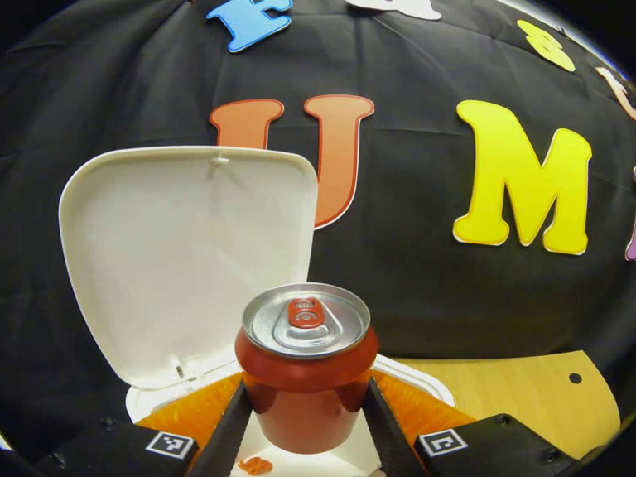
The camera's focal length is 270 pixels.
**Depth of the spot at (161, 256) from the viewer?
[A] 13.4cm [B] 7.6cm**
[A] 13.4cm

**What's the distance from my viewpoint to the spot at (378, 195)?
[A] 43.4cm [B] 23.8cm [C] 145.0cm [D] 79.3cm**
[A] 43.4cm

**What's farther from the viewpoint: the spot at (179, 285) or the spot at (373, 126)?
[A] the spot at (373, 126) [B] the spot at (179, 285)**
[A] the spot at (373, 126)

